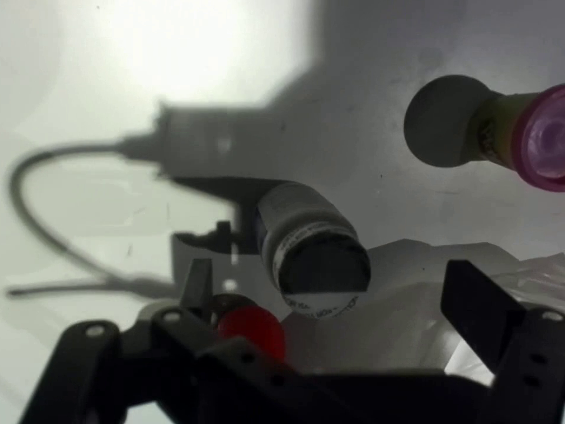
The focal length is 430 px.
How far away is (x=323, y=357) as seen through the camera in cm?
29.5

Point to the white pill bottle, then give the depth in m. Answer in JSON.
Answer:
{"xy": [312, 244], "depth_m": 0.181}

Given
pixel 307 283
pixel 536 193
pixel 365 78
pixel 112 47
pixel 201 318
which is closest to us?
pixel 201 318

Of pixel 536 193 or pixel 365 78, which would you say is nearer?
pixel 365 78

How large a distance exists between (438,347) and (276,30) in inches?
8.78

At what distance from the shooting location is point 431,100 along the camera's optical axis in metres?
0.257

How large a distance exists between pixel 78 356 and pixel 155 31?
0.608ft

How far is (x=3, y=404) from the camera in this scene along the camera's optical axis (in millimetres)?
274

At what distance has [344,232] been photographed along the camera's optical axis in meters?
0.187

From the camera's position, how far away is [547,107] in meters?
0.208

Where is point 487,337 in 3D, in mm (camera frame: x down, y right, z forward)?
(38, 62, 136)

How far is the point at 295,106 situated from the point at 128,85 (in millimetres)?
93

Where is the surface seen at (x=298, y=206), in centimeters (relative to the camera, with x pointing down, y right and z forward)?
(-0.3, 0.8, 21.2)

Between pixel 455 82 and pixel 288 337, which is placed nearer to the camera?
pixel 455 82

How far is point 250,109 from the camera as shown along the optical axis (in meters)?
0.244

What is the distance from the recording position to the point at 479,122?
0.252m

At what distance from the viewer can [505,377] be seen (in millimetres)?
89

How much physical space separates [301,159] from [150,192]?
0.297ft
